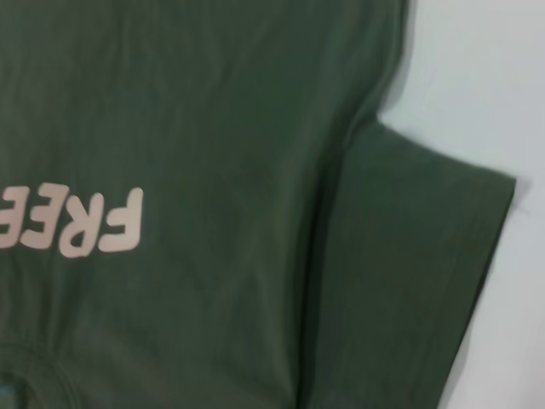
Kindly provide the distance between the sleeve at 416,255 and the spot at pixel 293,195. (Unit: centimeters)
8.6

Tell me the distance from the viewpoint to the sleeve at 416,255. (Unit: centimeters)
29.1

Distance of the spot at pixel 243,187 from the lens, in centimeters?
35.1

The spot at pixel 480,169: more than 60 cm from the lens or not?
No.

